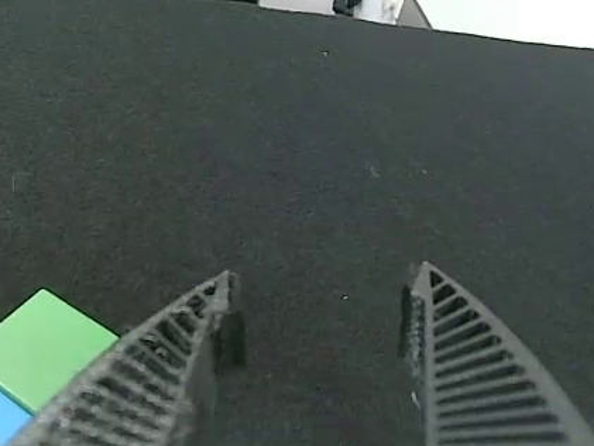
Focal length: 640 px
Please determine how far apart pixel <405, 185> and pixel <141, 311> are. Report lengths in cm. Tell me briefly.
From pixel <405, 185> to pixel <141, 311> it is 12.9 cm.

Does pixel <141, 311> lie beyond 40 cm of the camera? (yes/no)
no

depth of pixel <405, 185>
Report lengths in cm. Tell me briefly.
Looking through the camera, pixel <405, 185> is about 28.4 cm away.

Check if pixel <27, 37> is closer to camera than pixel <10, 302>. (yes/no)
no

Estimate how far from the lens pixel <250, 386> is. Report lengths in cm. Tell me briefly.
Relative to the camera, pixel <250, 386> sits at a depth of 21.0 cm.

